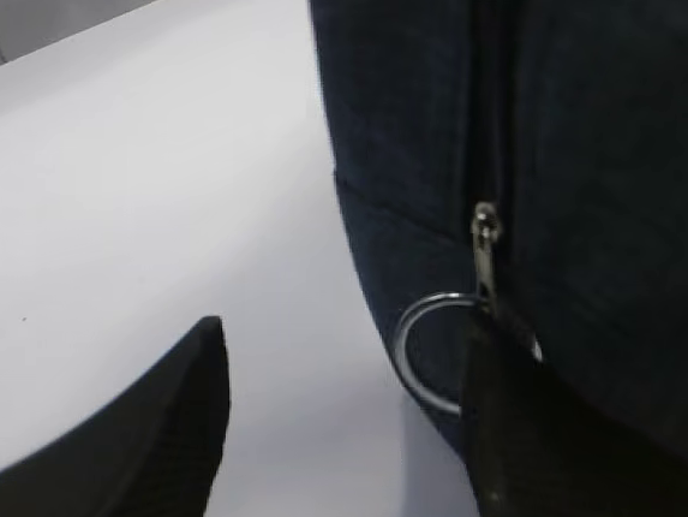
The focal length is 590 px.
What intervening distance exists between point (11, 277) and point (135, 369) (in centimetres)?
11.1

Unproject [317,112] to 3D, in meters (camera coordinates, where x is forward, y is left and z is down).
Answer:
(0.350, 0.016, -0.088)

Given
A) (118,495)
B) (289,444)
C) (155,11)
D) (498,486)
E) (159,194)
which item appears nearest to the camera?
(118,495)

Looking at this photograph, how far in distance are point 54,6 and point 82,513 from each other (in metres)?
0.603

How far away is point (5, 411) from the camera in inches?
9.26

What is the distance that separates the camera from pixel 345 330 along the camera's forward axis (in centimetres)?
22.7

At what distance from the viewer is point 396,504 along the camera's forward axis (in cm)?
17.6

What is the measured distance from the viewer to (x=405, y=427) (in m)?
0.193

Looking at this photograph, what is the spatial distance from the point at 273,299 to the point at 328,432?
0.067 meters

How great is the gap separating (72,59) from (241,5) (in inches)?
6.12

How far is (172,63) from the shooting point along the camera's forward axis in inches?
17.93

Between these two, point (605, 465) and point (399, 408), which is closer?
point (605, 465)

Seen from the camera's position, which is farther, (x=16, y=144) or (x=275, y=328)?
(x=16, y=144)

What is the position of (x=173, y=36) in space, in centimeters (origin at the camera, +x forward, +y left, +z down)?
(49.8, 14.6, -18.9)

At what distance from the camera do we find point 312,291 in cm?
24.5

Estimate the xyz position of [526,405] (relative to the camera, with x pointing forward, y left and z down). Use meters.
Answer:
(0.087, -0.026, 0.021)

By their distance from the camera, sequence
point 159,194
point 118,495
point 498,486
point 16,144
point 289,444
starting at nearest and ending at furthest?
point 118,495
point 498,486
point 289,444
point 159,194
point 16,144

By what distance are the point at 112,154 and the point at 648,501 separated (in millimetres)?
363

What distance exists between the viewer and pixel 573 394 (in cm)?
8.9

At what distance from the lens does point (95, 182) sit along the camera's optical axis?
347mm

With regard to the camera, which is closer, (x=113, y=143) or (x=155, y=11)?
(x=113, y=143)

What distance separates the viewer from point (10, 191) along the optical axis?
36.2 centimetres

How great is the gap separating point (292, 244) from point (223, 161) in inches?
3.66
